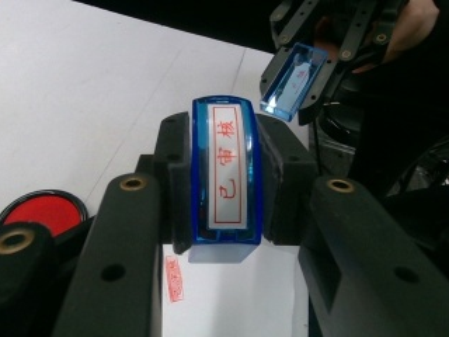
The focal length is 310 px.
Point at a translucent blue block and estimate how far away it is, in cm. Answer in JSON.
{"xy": [282, 100], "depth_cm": 19.0}
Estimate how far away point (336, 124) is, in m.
0.803
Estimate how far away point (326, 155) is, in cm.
127.7
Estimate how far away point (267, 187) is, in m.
0.091
